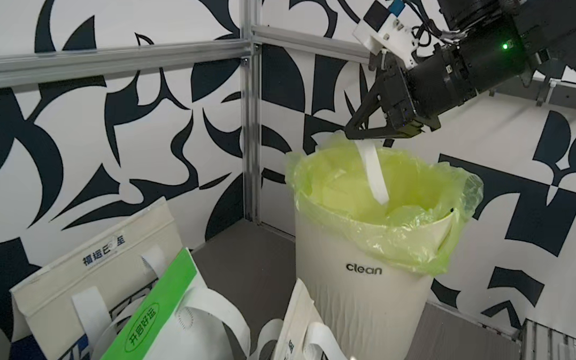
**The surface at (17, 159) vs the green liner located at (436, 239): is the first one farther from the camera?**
Yes.

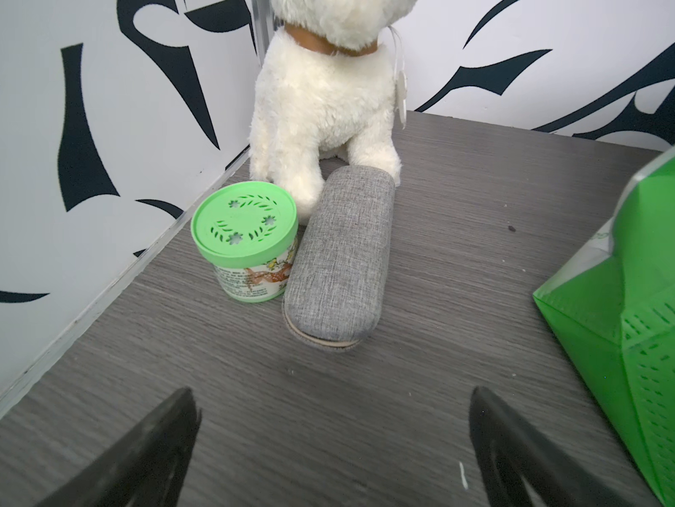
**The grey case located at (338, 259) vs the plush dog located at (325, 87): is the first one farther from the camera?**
No.

